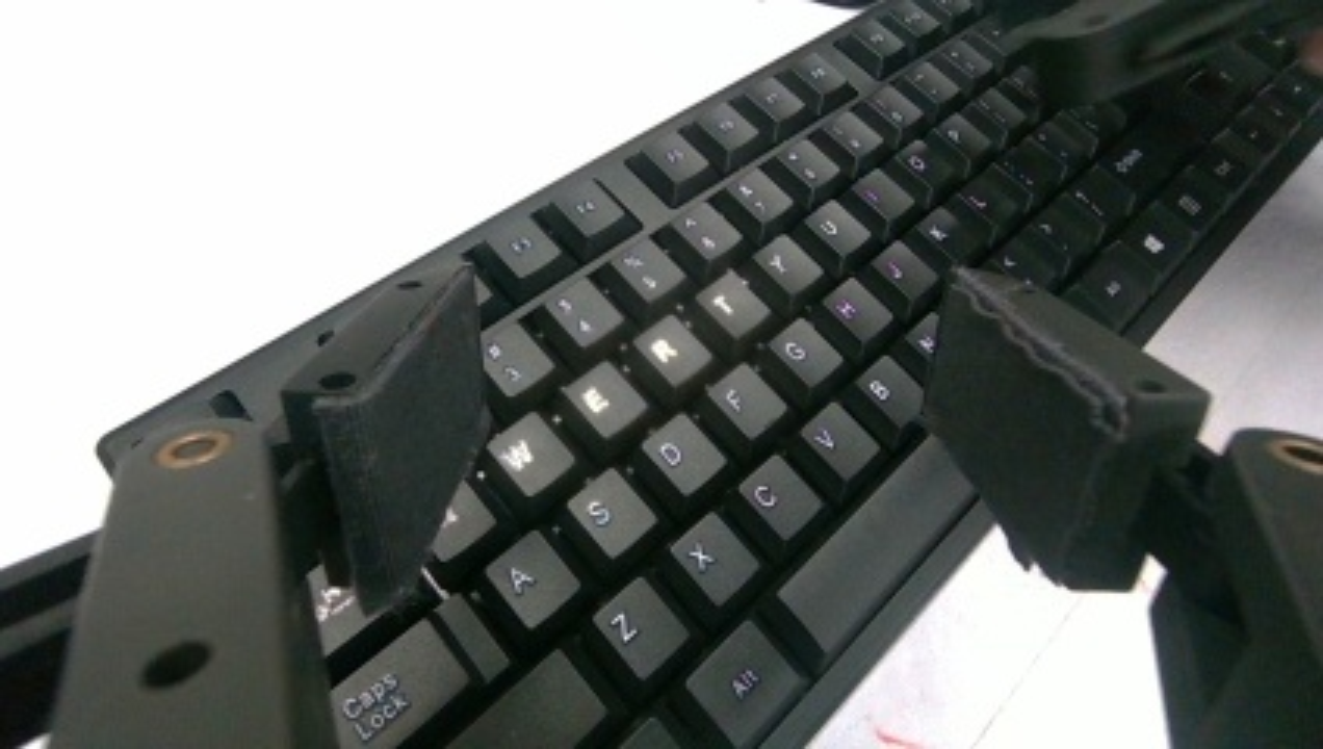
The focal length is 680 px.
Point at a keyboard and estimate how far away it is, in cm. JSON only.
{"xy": [712, 519], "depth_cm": 13.2}
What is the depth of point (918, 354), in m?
0.16
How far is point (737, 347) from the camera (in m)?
0.15
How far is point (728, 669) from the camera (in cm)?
12.1
